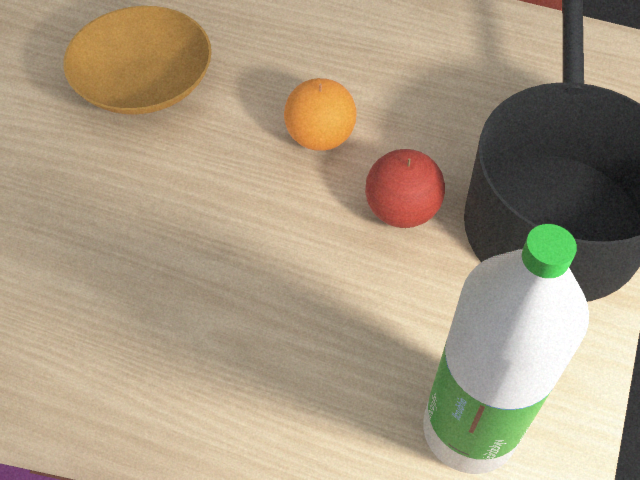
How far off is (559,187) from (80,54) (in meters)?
0.583

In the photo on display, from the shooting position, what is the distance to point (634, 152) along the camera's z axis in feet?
2.834

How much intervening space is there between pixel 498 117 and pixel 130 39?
1.553ft

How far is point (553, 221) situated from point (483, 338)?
0.375 m

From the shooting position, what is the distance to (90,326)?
81.3 centimetres

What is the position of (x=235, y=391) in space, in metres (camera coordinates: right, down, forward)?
(-0.080, 0.144, 0.776)

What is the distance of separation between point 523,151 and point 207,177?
1.173 ft

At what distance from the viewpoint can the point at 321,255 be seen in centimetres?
86.1

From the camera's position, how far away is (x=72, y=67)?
3.163 feet

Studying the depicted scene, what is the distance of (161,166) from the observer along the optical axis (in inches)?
36.42

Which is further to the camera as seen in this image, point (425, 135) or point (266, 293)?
point (425, 135)

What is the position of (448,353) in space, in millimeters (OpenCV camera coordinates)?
(97, 86, 616)

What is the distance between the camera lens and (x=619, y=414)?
765mm

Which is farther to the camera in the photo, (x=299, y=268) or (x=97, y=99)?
(x=97, y=99)

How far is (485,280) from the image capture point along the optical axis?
54.7cm

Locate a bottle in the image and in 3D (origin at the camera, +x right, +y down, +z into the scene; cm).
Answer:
(505, 351), at (12.3, 7.4, 53.9)

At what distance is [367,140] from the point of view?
94.8 cm

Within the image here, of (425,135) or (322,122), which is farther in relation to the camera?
(425,135)
